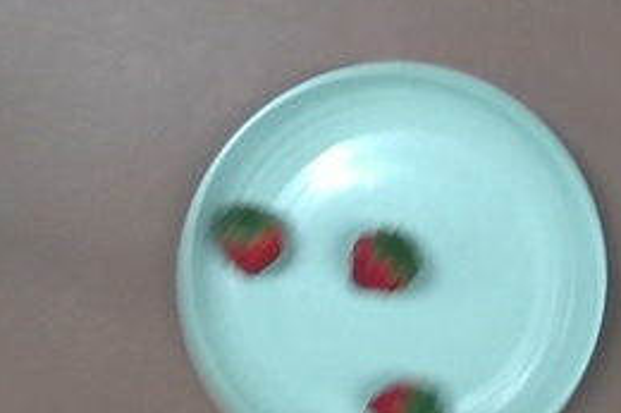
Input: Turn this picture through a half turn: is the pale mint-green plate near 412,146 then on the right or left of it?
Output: left
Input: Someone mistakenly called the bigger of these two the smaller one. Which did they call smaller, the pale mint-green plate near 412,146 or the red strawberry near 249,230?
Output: the pale mint-green plate
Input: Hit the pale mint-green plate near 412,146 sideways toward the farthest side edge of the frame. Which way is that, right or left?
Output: left
